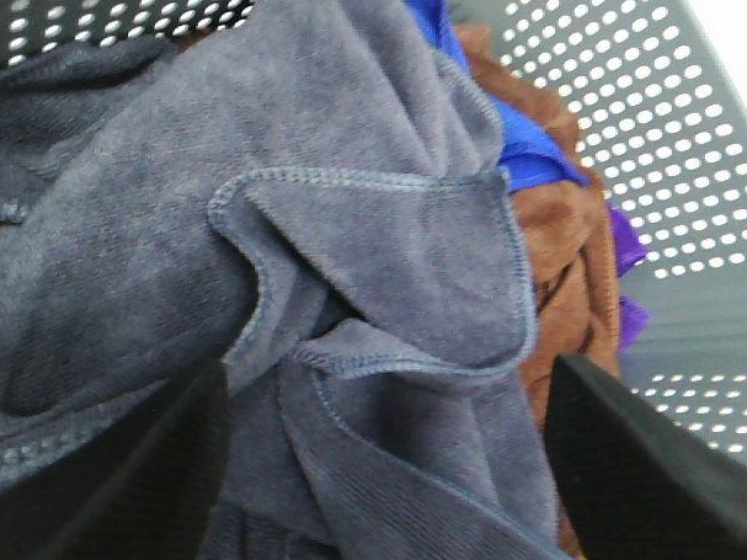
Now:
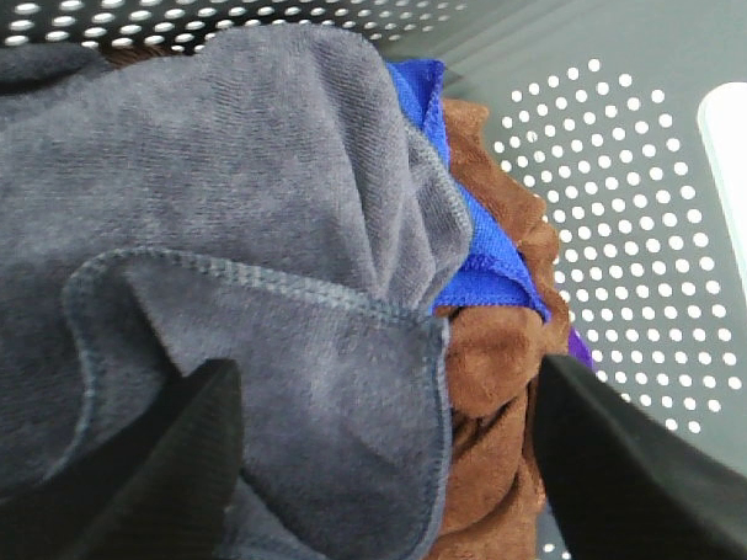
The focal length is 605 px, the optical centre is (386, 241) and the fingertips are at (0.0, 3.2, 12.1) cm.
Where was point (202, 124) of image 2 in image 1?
[267, 75]
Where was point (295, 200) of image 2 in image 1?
[353, 123]
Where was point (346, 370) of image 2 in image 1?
[432, 236]
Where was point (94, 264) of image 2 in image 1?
[223, 191]
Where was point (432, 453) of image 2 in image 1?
[516, 280]
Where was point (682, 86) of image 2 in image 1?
out of view
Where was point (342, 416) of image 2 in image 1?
[439, 272]
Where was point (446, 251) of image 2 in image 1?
[485, 145]
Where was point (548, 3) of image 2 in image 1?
out of view
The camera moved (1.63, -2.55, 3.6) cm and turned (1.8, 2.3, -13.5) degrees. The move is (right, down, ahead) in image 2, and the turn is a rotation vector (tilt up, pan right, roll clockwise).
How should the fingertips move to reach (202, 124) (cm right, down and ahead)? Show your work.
Same point in image 1: (267, 75)
Lens distortion: small
With the camera's turn undone = (267, 75) rotated by (-1.8, -2.3, 13.5) degrees = (283, 68)
Parallax in x = 283 - 202 = 81 px
Pixels from centre = 283 - 386 = -103 px
Depth = (focal length · move right - pixels from centre · move ahead) / parallax = (605 · 1.63 - (-103) · 3.6) / 81 = (986.15 - (-370.8)) / 81 = 1356.95 / 81 = 16.8 cm
Right of the camera = (x - centre x) · depth / focal length = (202 - 386) · 16.8 / 605 = -5.1 cm
Down from the camera = (y - centre y) · depth / focal length = (124 - 241) · 16.8 / 605 = -3.2 cm
From the fingertips = (right, down, depth) - fingertips = (-5.1, -3.2, 16.8) - (0.0, 3.2, 12.1) = (-5.1, -6.4, 4.7) cm
If I closed now, would that point be between the fingertips? no
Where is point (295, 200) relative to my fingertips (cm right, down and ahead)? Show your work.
Same point in image 1: (353, 123)
Lens distortion: small
With the camera's turn undone = (353, 123) rotated by (-1.8, -2.3, 13.5) degrees = (355, 135)
Parallax in y = 135 - 200 = -65 px
Pixels from centre = 135 - 241 = -106 px
Depth = (focal length · move down - pixels from centre · move ahead) / parallax = (605 · (-2.55) - (-106) · 3.6) / (-65) = (-1542.75 - (-381.6)) / (-65) = -1161.15 / (-65) = 17.9 cm
Right of the camera = (x - centre x) · depth / focal length = (295 - 386) · 17.9 / 605 = -2.7 cm
Down from the camera = (y - centre y) · depth / focal length = (200 - 241) · 17.9 / 605 = -1.2 cm
From the fingertips = (right, down, depth) - fingertips = (-2.7, -1.2, 17.9) - (0.0, 3.2, 12.1) = (-2.7, -4.4, 5.8) cm
If I closed now, would that point be between the fingertips? no
